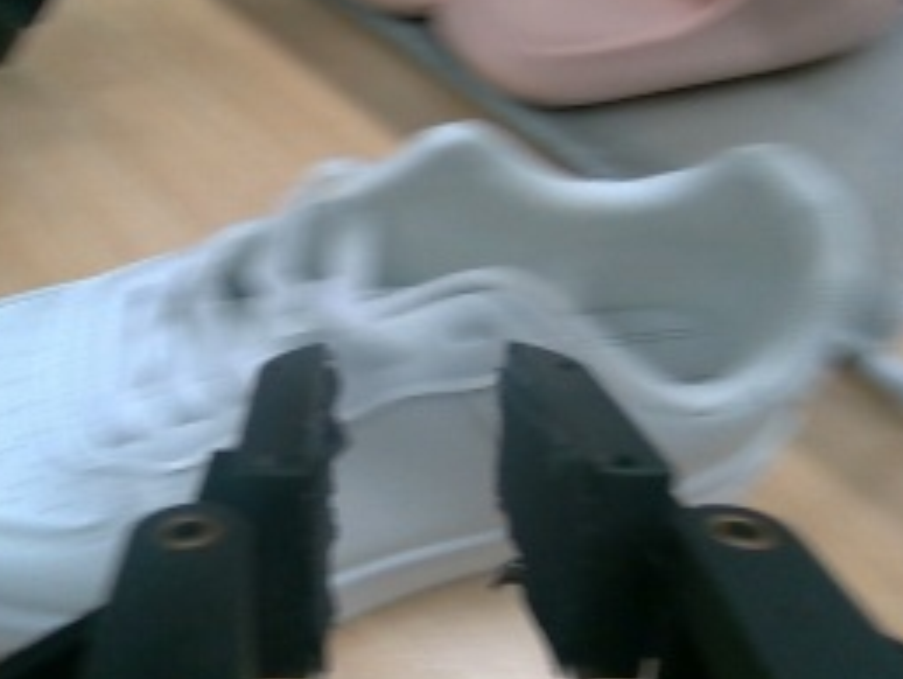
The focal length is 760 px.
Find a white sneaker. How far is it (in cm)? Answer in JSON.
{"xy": [26, 421], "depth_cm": 18.1}
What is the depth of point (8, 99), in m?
0.351
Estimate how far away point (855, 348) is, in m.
0.266
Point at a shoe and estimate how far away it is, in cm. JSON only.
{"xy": [603, 22], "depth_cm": 33.6}
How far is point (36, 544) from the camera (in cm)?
17.2
